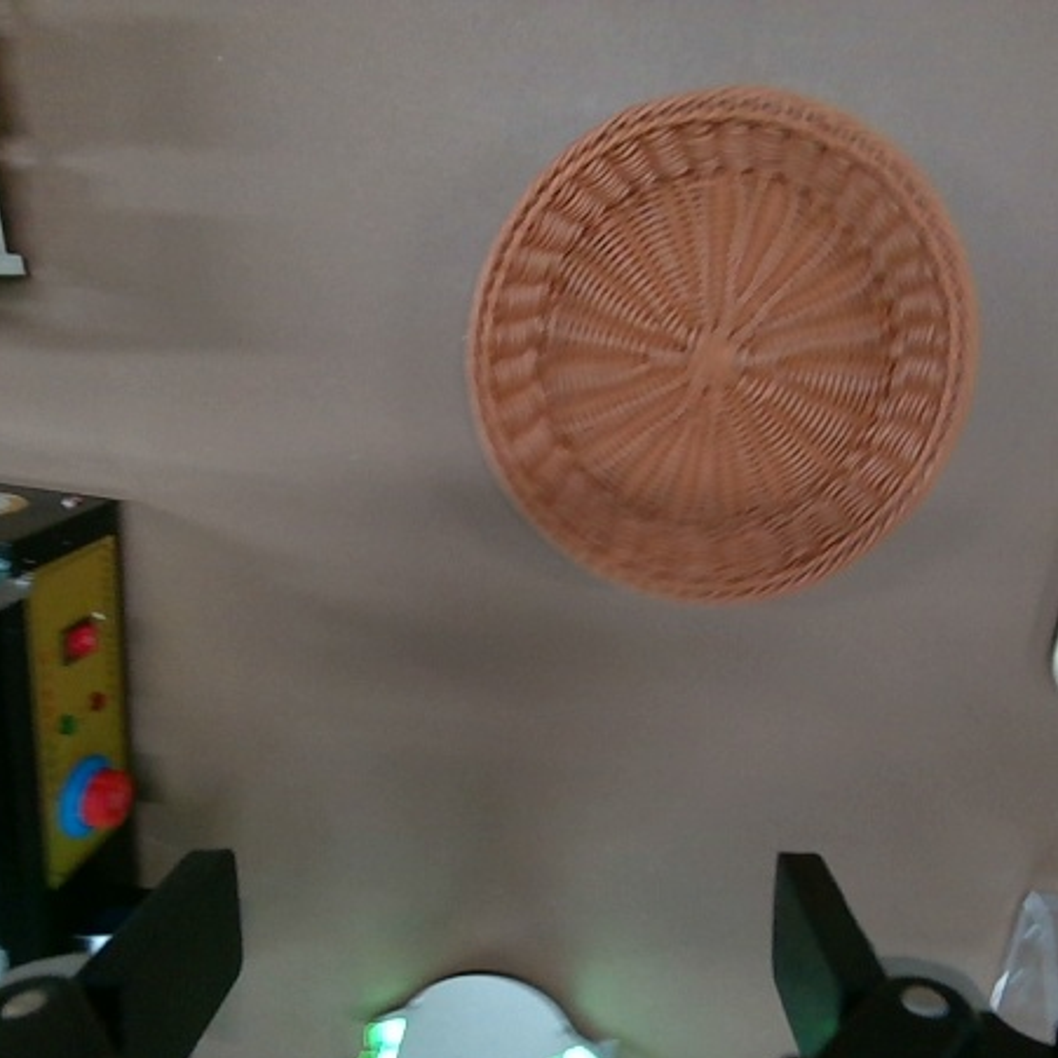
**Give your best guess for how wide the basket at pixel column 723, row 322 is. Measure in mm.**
292mm.

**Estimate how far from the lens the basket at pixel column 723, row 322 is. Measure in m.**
0.565m.

